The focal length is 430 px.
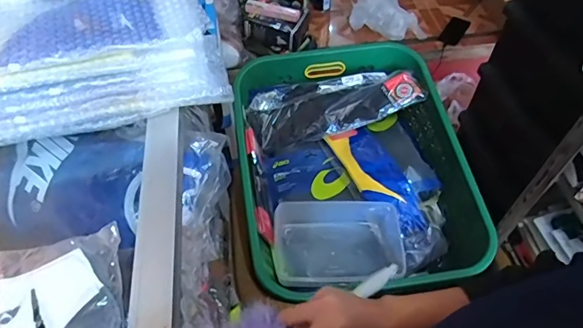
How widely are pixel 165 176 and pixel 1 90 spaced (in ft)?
0.665

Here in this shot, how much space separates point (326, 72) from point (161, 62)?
1.853 ft

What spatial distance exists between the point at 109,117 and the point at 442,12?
4.952ft

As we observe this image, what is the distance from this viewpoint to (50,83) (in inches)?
19.41

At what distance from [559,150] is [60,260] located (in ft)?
3.068

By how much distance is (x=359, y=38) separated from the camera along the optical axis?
163.2 cm

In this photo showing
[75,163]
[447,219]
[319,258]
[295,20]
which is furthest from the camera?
[295,20]

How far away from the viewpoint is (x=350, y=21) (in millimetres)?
1622

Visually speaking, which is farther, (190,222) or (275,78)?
(275,78)

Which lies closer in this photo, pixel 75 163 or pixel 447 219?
pixel 75 163

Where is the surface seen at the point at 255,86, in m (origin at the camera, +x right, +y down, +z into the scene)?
(-0.085, -0.180, 1.005)

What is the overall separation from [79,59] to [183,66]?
0.382 feet

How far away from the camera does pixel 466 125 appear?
4.550 feet

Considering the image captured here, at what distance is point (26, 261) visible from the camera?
1.418ft

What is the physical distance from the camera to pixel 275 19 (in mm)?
1446

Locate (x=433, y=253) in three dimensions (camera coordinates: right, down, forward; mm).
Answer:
(280, 176, 847)

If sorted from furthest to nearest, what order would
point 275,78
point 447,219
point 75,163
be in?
1. point 275,78
2. point 447,219
3. point 75,163

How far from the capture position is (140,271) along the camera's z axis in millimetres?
433

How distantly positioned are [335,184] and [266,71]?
0.318 metres

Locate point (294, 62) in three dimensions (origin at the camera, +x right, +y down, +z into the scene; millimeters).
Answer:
(7, -237, 1007)

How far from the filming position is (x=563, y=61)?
890mm

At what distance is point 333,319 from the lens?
400 millimetres

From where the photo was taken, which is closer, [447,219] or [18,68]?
[18,68]
